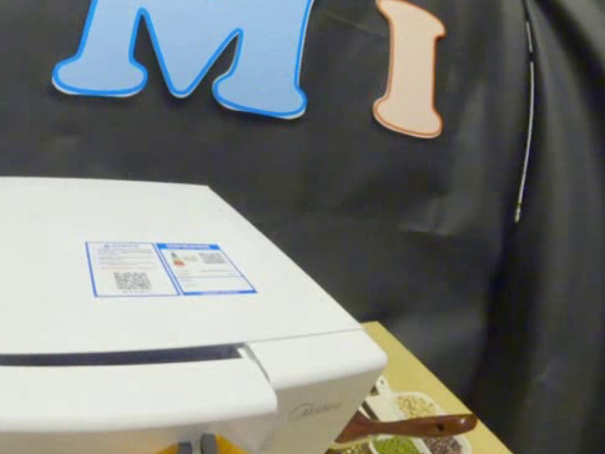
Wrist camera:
[request] Compute the norm of the vector from the spot at (218, 294) to the spot at (386, 277). I need it in m. Roughly is fine.
[reply] 0.57 m
[request] State how much farther from the camera the spot at (498, 220) is than the spot at (72, 302). I need it in m. Roughly is fine.
[reply] 0.68 m
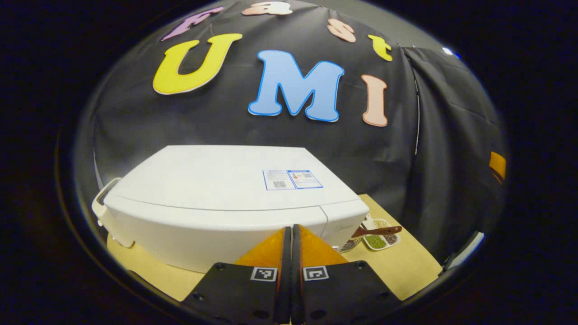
[request] Compute the norm of the vector from the spot at (328, 191) to the microwave oven at (226, 199). I need it in m. Roughly is fine.
[reply] 0.14 m
[request] State how much farther from the camera the spot at (209, 138) is than the spot at (279, 205). I need it in m. Roughly is fine.
[reply] 0.26 m
